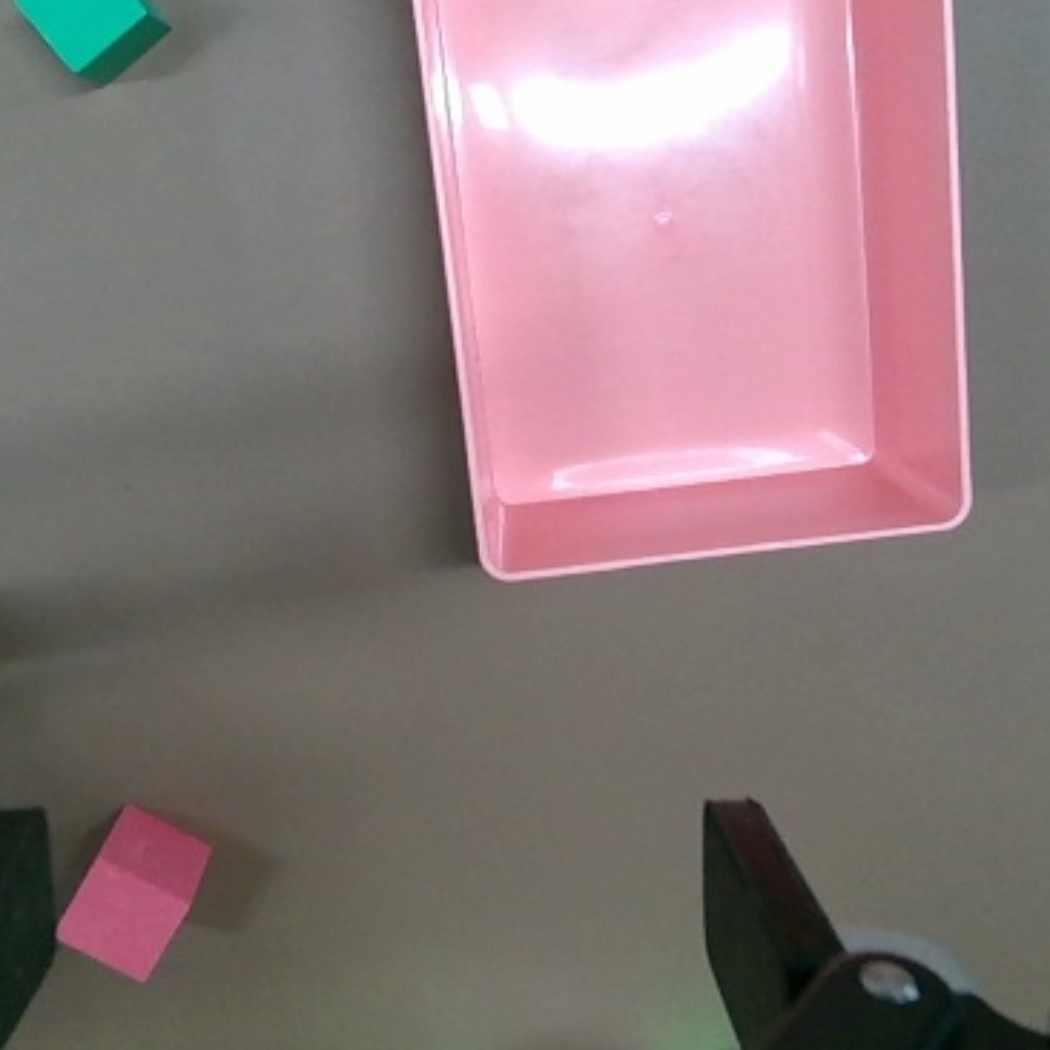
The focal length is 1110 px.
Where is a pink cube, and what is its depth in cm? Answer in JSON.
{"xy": [121, 919], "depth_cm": 63.0}
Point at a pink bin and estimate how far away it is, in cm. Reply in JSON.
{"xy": [689, 64], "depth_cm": 59.6}
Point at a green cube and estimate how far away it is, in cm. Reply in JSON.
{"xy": [96, 21], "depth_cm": 54.8}
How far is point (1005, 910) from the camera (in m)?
0.695
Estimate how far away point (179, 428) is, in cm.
63.9
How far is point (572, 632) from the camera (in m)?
0.662
